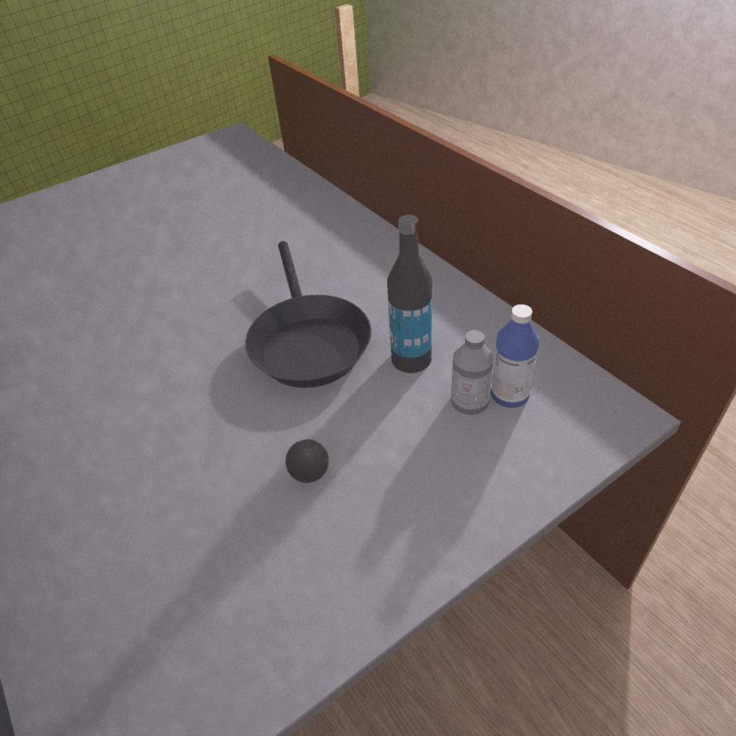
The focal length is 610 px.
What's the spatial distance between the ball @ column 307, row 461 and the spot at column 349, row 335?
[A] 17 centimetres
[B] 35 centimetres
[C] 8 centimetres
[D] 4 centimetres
B
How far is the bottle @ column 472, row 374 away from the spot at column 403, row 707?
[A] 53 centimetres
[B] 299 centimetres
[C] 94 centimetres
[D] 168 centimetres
C
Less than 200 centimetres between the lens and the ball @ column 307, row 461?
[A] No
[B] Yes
B
